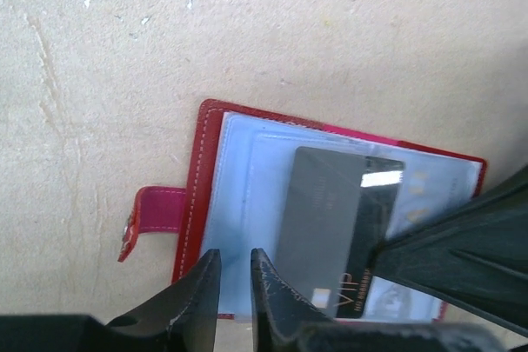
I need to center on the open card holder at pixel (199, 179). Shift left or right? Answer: left
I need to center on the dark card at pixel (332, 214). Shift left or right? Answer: right
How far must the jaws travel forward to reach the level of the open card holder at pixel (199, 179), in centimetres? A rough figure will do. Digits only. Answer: 3
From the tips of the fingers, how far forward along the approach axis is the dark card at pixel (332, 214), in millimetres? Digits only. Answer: 24
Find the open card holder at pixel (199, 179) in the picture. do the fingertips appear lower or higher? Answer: lower
